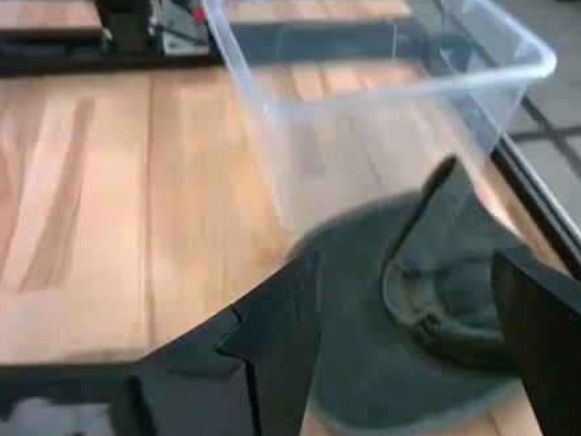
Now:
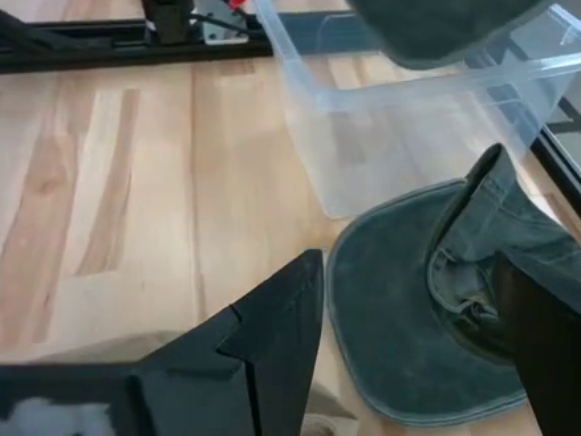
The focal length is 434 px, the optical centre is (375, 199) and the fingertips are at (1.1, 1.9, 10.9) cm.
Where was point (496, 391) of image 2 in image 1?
[447, 403]
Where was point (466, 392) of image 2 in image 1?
[417, 406]
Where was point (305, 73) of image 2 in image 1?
[255, 85]
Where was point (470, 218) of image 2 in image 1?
[425, 229]
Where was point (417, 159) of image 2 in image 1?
[379, 170]
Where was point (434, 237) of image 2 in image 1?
[389, 249]
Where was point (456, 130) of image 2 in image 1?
[419, 140]
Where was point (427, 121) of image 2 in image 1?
[390, 131]
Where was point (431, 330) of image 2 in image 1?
[386, 344]
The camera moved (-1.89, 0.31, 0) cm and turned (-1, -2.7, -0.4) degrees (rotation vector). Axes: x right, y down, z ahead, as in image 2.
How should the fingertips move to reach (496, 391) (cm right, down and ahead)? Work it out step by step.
In image 1: (447, 403)
Lens distortion: small
Without the rotation = (447, 403) rotated by (1, 2.7, 0.4) degrees = (466, 396)
Disparity in x = 466 − 496 = -30 px
Pixels from centre = 466 − 375 = 91 px
Depth = (focal length × move right − pixels from centre × move ahead) / disparity = (434 × (-1.89) − 91 × 0) / (-30) = (-820.26 − 0) / (-30) = -820.26 / (-30) = 27.3 cm
Right of the camera ≈ 7.7 cm
Down from the camera ≈ 12.2 cm
From the fingertips = (right, down, depth) − fingertips = (7.7, 12.2, 27.3) − (1.1, 1.9, 10.9) = (6.6, 10.3, 16.4) cm
Between the fingers? no
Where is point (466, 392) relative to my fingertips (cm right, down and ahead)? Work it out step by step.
In image 1: (417, 406)
Lens distortion: small
Without the rotation = (417, 406) rotated by (1, 2.7, 0.4) degrees = (436, 398)
Disparity in x = 436 − 466 = -30 px
Pixels from centre = 436 − 375 = 61 px
Depth = (focal length × move right − pixels from centre × move ahead) / disparity = (434 × (-1.89) − 61 × 0) / (-30) = (-820.26 − 0) / (-30) = -820.26 / (-30) = 27.3 cm
Right of the camera ≈ 5.8 cm
Down from the camera ≈ 12.3 cm
From the fingertips = (right, down, depth) − fingertips = (5.8, 12.3, 27.3) − (1.1, 1.9, 10.9) = (4.7, 10.4, 16.4) cm
Between the fingers? no
